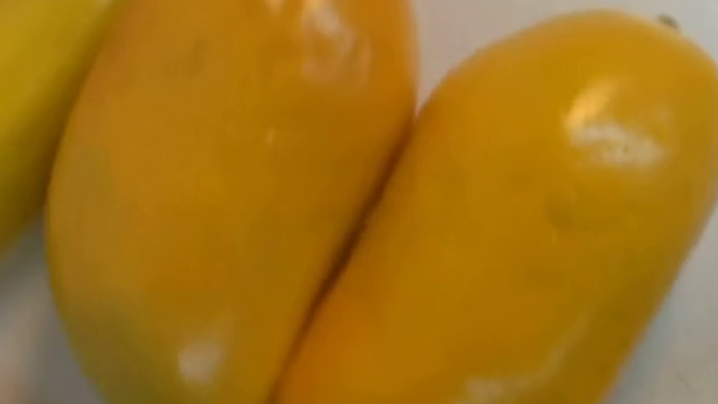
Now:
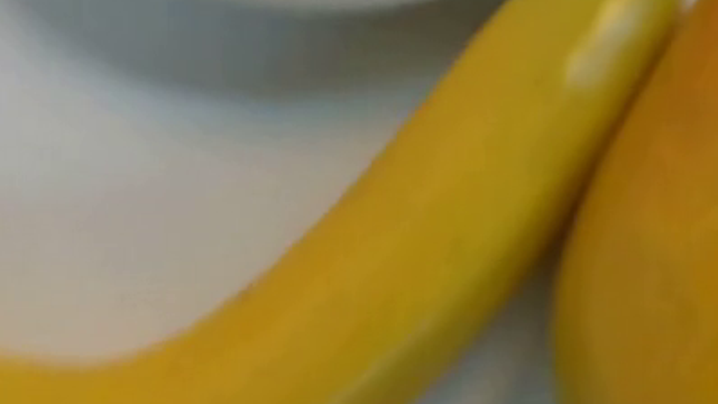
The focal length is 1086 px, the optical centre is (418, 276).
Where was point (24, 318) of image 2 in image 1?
out of view
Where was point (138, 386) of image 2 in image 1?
out of view
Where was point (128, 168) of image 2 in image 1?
out of view
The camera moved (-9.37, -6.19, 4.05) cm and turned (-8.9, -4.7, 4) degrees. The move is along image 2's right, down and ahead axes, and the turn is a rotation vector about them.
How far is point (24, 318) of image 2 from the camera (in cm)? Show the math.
Same point in image 1: out of view, so can't triangulate
Estimated depth ~ 23.7 cm
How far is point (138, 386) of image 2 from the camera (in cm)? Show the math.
Same point in image 1: out of view, so can't triangulate
Estimated depth ~ 21.0 cm
